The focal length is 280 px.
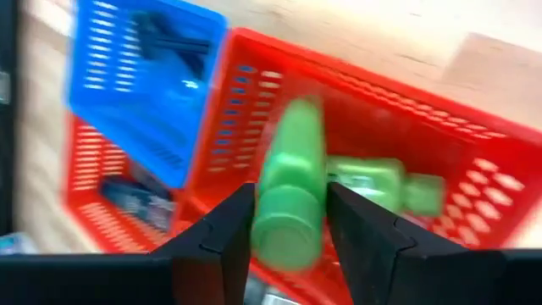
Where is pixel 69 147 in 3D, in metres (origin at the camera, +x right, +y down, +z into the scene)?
(-0.190, -0.004, 0.259)

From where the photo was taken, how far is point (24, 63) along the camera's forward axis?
0.40 metres

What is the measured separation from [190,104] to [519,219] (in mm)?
224

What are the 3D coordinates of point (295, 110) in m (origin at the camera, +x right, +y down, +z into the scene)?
(0.014, -0.022, 0.150)

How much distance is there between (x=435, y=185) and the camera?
0.14m

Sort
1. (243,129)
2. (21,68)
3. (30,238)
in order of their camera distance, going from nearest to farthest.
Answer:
(243,129), (21,68), (30,238)

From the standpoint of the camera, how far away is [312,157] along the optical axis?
10.4cm

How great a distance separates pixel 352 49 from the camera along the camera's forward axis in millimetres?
168

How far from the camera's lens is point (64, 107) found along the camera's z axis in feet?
1.19

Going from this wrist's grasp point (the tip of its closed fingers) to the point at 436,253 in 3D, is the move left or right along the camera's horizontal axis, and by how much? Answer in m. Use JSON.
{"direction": "right", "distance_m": 0.024}

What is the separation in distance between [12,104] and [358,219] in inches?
21.54

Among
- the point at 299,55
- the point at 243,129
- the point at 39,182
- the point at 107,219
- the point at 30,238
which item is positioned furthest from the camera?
the point at 30,238

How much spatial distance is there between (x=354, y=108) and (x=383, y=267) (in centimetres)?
12.2

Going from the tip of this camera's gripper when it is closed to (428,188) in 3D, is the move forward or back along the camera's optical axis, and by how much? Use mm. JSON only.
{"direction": "forward", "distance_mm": 30}

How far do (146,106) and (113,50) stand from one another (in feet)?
0.18

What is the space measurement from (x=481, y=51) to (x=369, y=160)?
0.08 m

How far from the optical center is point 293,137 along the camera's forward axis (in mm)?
116

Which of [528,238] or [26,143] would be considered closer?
[528,238]

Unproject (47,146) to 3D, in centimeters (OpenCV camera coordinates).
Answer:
(-33.1, -0.8, 40.8)

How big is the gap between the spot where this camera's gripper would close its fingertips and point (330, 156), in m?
0.07

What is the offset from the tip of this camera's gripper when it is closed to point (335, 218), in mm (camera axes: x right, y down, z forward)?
(12, 4, -15)

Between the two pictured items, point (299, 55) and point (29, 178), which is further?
point (29, 178)

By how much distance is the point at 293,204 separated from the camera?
0.272 feet

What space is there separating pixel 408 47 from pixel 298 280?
5.61 inches

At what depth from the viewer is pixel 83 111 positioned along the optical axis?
0.23 meters

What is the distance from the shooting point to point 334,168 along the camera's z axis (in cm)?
16.0
